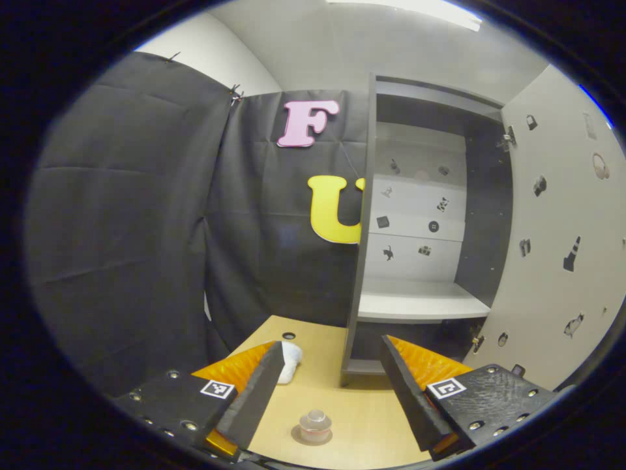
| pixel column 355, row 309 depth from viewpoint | 41 cm |
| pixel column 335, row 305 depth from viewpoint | 90 cm |
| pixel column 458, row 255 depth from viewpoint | 60 cm |
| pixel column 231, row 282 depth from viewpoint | 95 cm |
